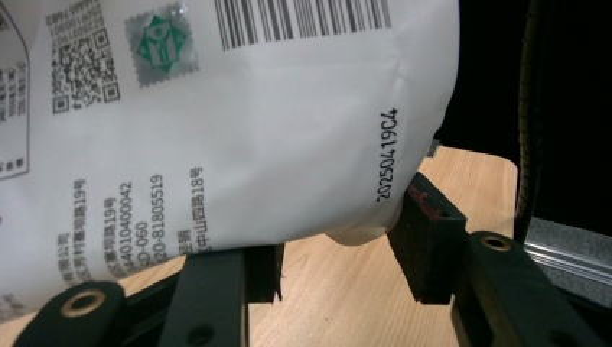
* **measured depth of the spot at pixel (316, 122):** 59 mm
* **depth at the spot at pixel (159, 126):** 63 mm
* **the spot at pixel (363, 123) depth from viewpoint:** 61 mm
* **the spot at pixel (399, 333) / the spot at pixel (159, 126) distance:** 181 mm
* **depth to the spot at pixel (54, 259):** 63 mm
